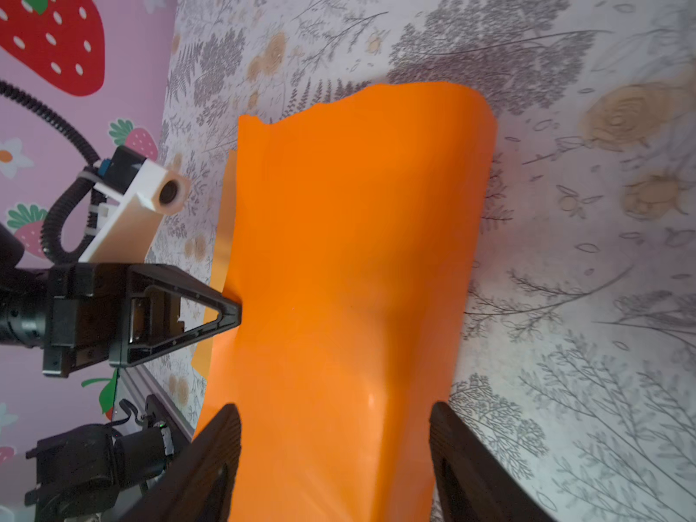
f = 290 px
Input: How far away does pixel x=91, y=502 sit from the point where this was shot? (Unit: meters)
Output: ~0.334 metres
Input: How much distance separates the camera from pixel x=626, y=44? (Unit: meters)
Output: ~0.148 metres
Input: Which one is less deep in the scene, pixel x=86, y=392 or pixel x=363, y=140?
Output: Pixel x=363, y=140
Input: Say which is more distant from the camera: pixel x=31, y=129 or pixel x=672, y=164.
Output: Pixel x=31, y=129
Input: Give the 3D distance separating pixel x=672, y=164 and pixel x=86, y=392. (Unit: meters)
Output: ~0.898 metres
Input: Let me know the depth of pixel x=126, y=485. (Unit: meters)
Output: ~0.373 metres
